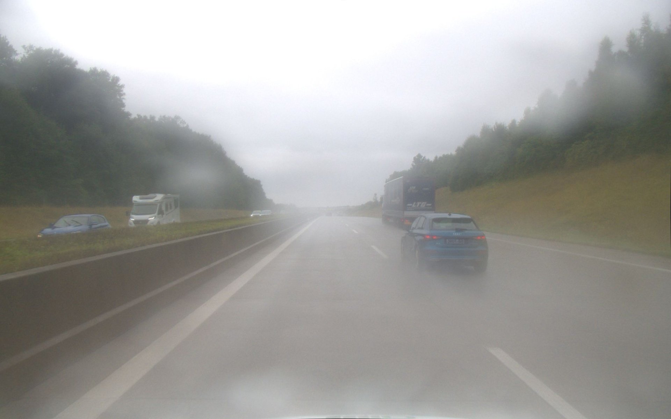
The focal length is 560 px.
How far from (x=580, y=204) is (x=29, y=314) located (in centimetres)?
4130

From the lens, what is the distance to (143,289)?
303 inches

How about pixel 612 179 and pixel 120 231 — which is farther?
pixel 612 179

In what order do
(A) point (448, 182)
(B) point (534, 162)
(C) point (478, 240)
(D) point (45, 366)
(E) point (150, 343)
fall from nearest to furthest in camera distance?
(D) point (45, 366), (E) point (150, 343), (C) point (478, 240), (A) point (448, 182), (B) point (534, 162)

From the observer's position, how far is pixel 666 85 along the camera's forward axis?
4629 centimetres

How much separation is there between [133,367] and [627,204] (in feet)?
117

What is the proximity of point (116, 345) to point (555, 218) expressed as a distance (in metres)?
39.0

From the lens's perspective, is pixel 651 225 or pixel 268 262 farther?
pixel 651 225

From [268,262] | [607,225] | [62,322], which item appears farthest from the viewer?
[607,225]

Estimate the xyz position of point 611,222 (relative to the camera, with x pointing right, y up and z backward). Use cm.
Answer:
(1586, -95, -3310)

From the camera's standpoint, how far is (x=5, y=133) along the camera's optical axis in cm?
6747

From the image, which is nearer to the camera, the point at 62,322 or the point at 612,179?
the point at 62,322

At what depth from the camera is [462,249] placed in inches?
475

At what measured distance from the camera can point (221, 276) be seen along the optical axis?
12.4 metres

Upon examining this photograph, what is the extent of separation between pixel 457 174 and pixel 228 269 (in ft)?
105

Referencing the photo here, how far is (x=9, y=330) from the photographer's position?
4487 millimetres

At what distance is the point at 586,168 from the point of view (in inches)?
2210

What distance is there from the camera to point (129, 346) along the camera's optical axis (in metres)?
6.26

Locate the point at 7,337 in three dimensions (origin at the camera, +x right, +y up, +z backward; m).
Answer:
(-2.60, -0.98, -4.41)

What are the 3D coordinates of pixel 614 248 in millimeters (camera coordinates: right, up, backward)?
(11528, -1683, -23826)

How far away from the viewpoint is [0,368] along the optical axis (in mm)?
4208

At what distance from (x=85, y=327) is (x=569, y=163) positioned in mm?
59135

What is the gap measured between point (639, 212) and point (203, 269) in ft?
95.2
